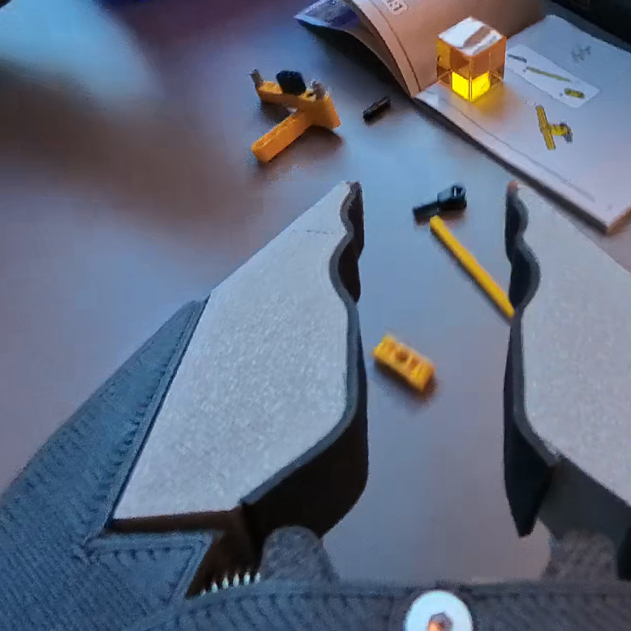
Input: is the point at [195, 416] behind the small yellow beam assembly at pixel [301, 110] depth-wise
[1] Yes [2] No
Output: 2
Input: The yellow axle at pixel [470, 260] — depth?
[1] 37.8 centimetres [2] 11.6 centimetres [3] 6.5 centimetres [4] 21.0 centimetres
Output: 4
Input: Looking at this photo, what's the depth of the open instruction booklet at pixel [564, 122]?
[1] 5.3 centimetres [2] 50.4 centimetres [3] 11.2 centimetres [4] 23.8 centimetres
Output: 4
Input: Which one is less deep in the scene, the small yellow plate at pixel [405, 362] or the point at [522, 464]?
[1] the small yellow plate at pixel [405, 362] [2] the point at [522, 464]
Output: 2
